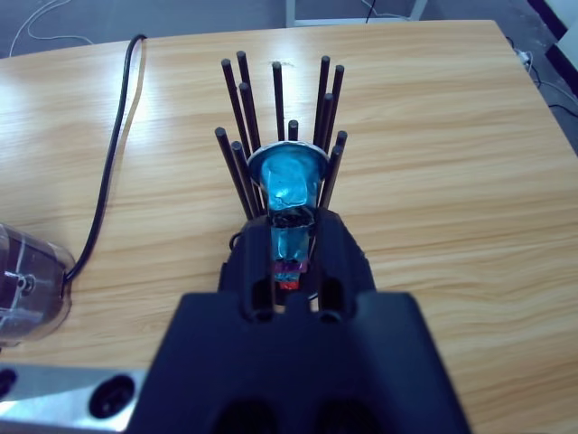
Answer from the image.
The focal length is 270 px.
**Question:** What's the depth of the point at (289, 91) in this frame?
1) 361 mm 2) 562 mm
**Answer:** 1) 361 mm

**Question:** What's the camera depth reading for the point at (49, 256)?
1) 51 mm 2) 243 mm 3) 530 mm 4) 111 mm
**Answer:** 2) 243 mm

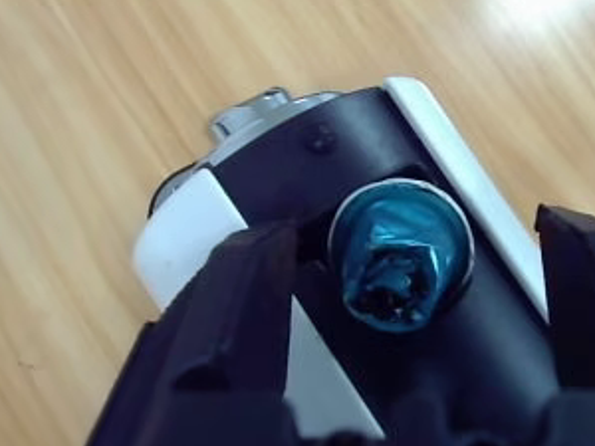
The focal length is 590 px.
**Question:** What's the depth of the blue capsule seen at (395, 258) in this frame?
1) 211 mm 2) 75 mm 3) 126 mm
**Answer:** 3) 126 mm

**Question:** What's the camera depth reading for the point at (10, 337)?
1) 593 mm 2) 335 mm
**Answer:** 2) 335 mm

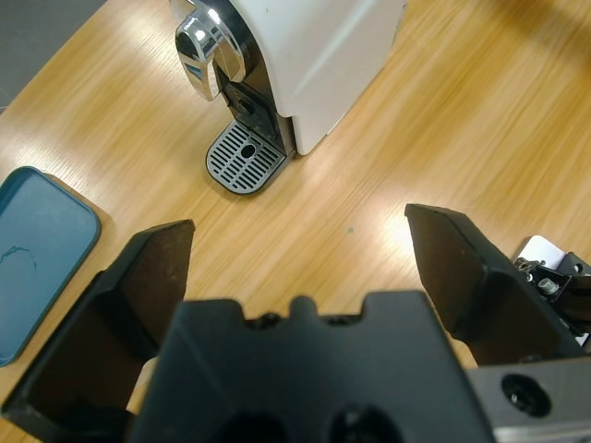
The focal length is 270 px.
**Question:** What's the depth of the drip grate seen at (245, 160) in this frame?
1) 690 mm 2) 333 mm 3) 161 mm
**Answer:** 2) 333 mm

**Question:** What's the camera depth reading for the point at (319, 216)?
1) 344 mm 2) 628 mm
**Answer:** 1) 344 mm

